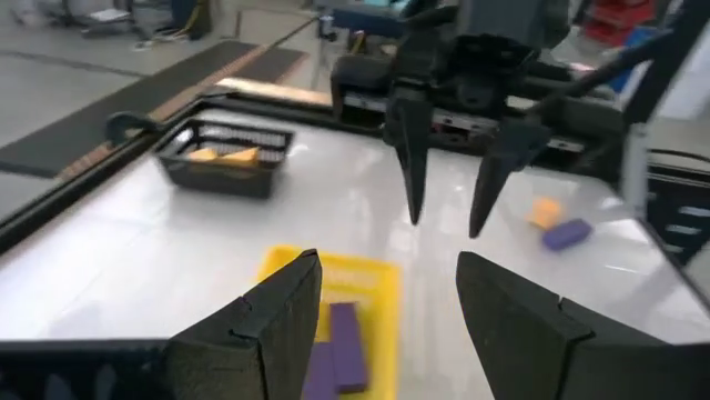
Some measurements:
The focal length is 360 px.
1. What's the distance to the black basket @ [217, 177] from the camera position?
47.0 cm
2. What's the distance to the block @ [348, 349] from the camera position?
29.7 cm
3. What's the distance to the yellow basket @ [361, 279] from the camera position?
33.9 cm
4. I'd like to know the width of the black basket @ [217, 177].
17.1 cm
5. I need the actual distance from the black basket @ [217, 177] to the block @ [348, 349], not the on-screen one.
29.2 cm
